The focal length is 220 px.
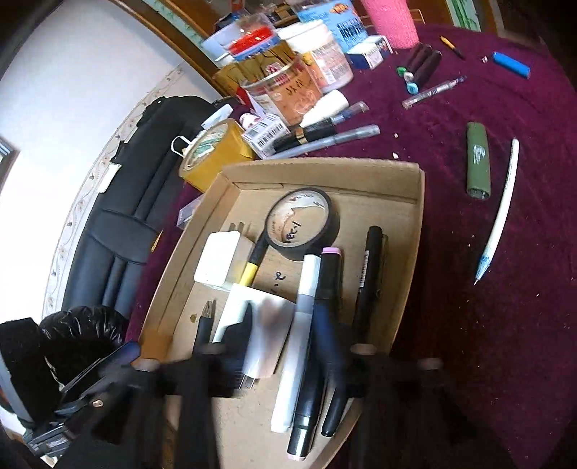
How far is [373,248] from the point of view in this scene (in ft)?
0.45

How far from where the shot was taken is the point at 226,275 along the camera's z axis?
17.5cm

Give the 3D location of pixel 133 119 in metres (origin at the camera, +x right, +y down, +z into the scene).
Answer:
(-0.972, -0.823, 0.996)

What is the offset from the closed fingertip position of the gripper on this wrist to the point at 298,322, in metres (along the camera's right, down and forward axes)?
(0.007, 0.012, 0.009)

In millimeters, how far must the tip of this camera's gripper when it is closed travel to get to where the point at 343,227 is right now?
76

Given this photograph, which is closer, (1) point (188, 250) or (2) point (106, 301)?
(1) point (188, 250)

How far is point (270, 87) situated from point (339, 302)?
0.23m

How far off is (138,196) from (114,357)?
1.03m

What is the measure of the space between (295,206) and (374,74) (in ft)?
0.82

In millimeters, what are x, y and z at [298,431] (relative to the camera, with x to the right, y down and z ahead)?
(8, 113, 102)

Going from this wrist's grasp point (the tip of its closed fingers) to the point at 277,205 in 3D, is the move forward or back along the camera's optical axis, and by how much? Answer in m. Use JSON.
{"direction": "forward", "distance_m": 0.054}

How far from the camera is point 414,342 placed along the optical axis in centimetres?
10.9

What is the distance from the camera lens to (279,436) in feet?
0.38

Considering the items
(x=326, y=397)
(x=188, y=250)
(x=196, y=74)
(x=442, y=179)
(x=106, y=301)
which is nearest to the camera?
(x=326, y=397)

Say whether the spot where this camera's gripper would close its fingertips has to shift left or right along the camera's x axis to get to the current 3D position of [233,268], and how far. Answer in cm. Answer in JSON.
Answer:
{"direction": "left", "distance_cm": 4.3}

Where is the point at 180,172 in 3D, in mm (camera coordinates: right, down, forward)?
(-148, -106, 277)

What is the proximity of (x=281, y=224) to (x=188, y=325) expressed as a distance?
0.467 ft

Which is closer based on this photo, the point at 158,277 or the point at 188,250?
the point at 188,250

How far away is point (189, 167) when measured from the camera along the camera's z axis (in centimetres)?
27.7

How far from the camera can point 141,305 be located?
295 mm

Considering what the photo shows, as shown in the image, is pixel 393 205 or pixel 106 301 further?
pixel 106 301

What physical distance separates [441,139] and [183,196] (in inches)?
14.92

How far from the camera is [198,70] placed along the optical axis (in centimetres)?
107.0

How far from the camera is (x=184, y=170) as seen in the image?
0.890ft

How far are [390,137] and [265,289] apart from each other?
180mm

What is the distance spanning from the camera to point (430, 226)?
0.13 m

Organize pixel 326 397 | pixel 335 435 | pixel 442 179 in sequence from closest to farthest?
pixel 335 435 < pixel 326 397 < pixel 442 179
